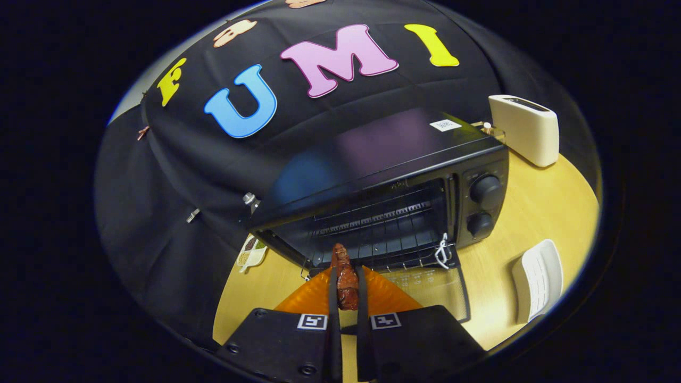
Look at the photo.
**Question:** Can you estimate how far the spot at (375, 190) is from the spot at (380, 184) (centimeters)?
**Answer:** 0.7

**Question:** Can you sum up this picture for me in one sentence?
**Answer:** A gripper holds a reddish-brown item in front of an open black toaster oven on a light wooden table, with colourful letters on dark fabric behind.

**Question:** How big is the depth gap between the spot at (375, 190) and the spot at (405, 315) (centimeters)?
**Answer:** 8.9

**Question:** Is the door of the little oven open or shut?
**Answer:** The oven door is open.

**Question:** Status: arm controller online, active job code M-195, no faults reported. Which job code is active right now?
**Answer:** Job code M-195

**Question:** Say which is more distant from the camera: the spot at (469, 95) or the spot at (208, 205).
**Answer:** spot at (208, 205)

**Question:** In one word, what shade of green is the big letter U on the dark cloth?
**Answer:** Blue

**Question:** What depth would a depth sensor at the camera report for the point at (251, 252) (centimeters)?
**Answer:** 45.0

